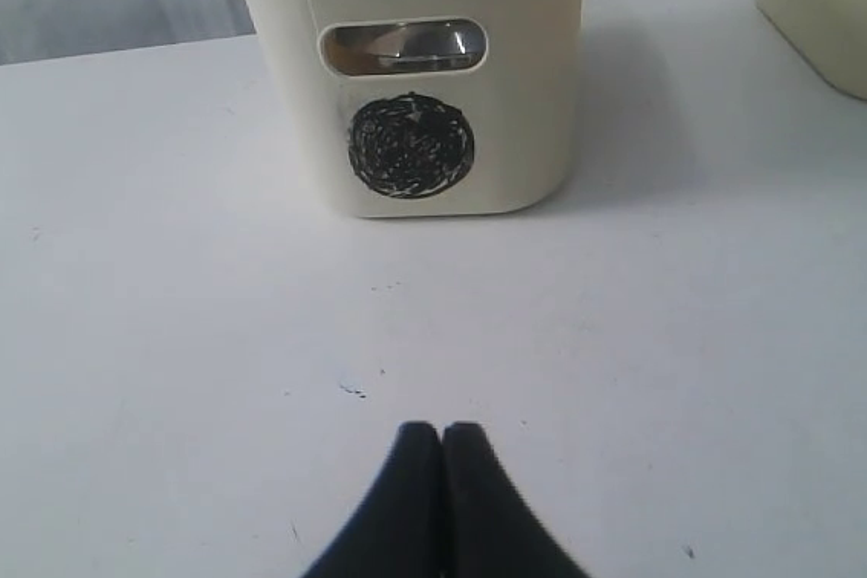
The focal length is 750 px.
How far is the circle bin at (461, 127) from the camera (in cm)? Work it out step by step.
True size ≈ 15.5 cm
Edge pixels: (276, 80), (577, 80)
Size in the image = 577 − 276 = 301 px
Distance from the camera = focal length × true size ÷ size in the image = 750 × 15.5 ÷ 301 = 38.6 cm
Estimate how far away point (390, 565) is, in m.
0.077
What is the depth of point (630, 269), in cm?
37.6
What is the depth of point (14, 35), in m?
0.759
